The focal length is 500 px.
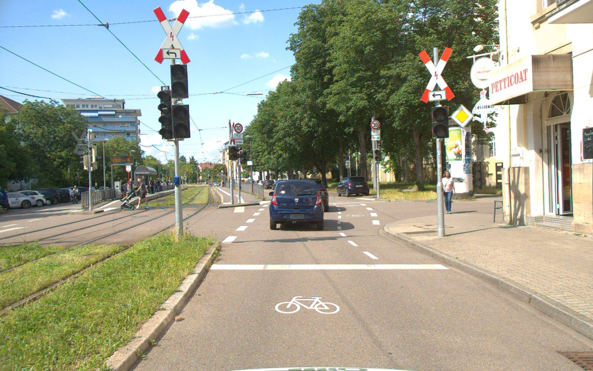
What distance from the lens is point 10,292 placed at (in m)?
6.79

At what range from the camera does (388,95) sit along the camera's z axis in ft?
109

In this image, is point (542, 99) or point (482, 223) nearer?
point (542, 99)

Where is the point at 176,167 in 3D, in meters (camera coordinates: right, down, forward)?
(-2.93, -0.33, 11.67)

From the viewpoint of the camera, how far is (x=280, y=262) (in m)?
9.27

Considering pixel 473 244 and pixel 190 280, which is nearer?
pixel 190 280

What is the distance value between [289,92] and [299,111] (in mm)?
4841

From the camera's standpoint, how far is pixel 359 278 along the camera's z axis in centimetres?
768

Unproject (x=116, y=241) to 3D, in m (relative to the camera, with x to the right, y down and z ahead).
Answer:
(-4.63, 1.42, 12.52)

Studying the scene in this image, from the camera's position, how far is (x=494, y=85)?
1299cm

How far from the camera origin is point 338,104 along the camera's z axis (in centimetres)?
3260

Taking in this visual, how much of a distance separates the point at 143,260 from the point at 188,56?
511cm

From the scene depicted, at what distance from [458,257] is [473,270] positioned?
0.73 m

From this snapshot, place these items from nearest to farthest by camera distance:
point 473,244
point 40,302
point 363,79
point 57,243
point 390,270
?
1. point 40,302
2. point 390,270
3. point 473,244
4. point 57,243
5. point 363,79

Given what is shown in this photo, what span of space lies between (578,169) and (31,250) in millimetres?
12134

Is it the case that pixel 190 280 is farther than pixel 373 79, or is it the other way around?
pixel 373 79

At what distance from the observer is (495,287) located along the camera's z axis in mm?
7092

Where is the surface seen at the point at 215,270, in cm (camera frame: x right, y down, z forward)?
(-143, 140, 828)

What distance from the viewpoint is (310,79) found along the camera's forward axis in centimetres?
4300

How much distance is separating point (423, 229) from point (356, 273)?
6476 millimetres

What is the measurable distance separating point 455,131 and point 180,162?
19707 mm

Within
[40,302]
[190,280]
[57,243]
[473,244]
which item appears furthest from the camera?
[57,243]

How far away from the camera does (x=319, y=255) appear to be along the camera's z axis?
33.4 feet
